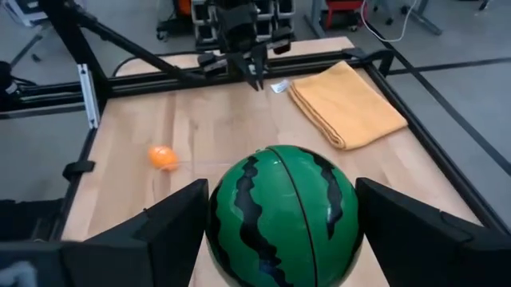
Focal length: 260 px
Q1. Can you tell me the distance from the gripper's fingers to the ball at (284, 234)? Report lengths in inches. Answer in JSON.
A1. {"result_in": 1.3}

